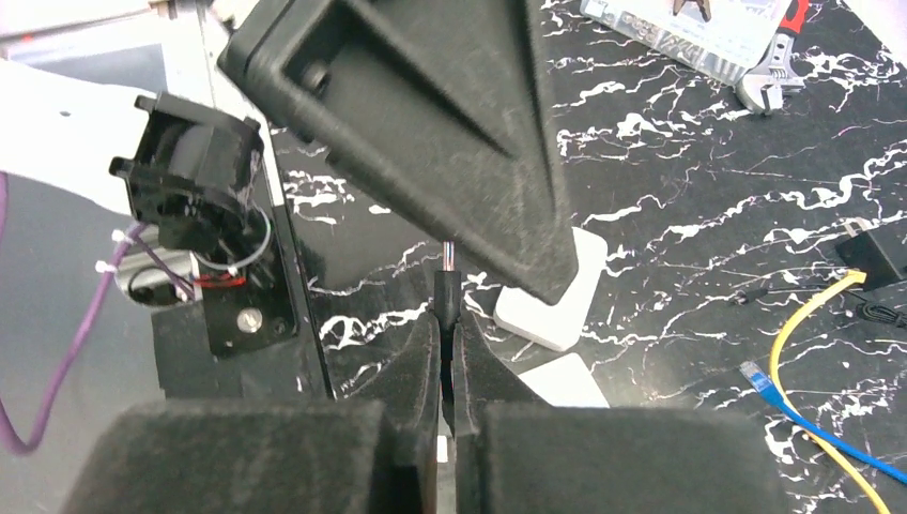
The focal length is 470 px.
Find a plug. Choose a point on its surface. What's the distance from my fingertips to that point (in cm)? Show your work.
Where the fingertips would meet: at (429, 317), depth ≈ 14.9 cm
Plug: at (874, 251), depth ≈ 39.9 cm
Forward = object depth - fingertip depth = 39.9 - 14.9 = 25.0 cm
Right of the fingertips ≈ 37.3 cm
Down from the fingertips ≈ -2.7 cm
Distance = sqrt(forward^2 + right^2 + down^2) = sqrt(25.0^2 + 37.3^2 + (-2.7)^2) = 45.0 cm
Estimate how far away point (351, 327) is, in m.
0.383
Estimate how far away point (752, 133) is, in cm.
48.1
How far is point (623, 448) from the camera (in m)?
0.032
